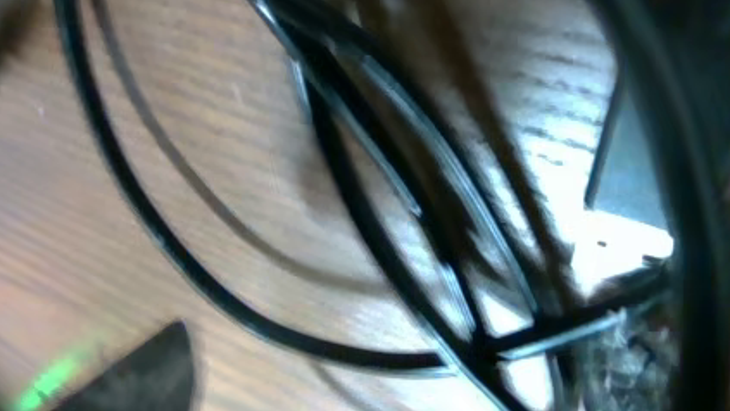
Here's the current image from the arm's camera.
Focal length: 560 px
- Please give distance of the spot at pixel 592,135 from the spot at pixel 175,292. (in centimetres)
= 11.7
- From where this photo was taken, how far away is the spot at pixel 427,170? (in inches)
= 3.5
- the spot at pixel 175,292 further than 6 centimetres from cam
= yes
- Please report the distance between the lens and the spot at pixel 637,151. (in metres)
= 0.064
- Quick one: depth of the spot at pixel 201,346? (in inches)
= 6.4
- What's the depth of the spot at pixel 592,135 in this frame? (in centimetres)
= 7.3
